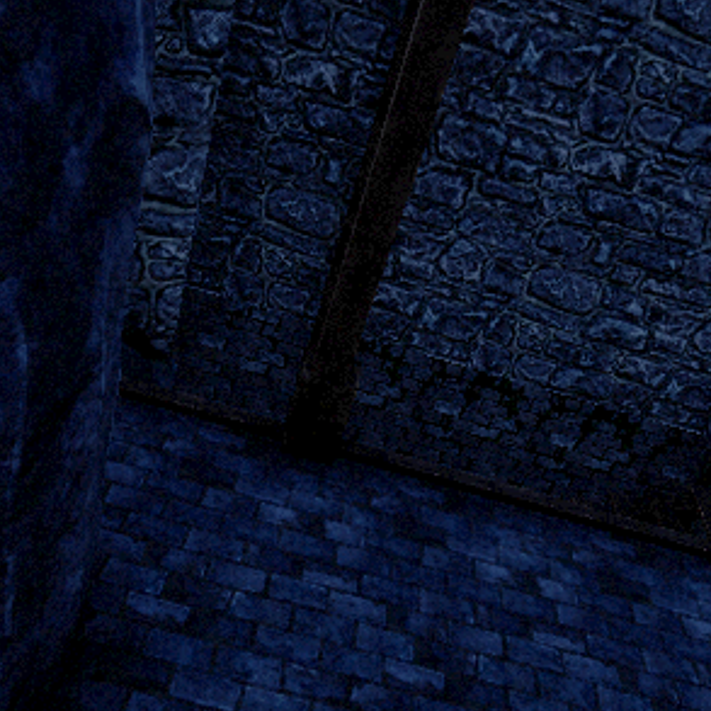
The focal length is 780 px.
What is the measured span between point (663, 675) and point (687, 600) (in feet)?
2.60

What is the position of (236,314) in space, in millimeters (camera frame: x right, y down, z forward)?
(-1396, -488, 9133)

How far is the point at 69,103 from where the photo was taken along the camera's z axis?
307cm

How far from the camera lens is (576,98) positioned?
746 centimetres

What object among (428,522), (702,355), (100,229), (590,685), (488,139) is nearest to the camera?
(100,229)

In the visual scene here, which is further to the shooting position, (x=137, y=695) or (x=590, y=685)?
(x=590, y=685)

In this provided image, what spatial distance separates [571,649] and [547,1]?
5510 mm

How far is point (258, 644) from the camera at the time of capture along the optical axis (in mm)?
4327

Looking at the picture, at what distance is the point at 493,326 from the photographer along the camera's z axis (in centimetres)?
890

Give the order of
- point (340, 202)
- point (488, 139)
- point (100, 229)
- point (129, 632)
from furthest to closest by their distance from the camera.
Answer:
point (340, 202), point (488, 139), point (129, 632), point (100, 229)

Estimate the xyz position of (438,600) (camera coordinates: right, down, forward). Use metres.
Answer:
(0.52, 1.55, 4.93)

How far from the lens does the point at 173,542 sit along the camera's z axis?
15.5 feet

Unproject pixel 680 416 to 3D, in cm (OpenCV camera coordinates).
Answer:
(390, 72, 932)

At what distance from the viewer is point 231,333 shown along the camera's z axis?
928cm

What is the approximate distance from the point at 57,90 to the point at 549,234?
6.14 meters

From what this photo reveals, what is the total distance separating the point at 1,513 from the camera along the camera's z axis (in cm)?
315

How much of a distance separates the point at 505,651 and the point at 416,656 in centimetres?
60

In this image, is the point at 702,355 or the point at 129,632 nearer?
the point at 129,632

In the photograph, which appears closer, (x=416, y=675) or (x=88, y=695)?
(x=88, y=695)

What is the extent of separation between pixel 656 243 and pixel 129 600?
6.40 metres

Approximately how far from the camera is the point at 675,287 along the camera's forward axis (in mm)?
8432

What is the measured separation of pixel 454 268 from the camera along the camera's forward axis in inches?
337

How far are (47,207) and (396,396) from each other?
6821 mm
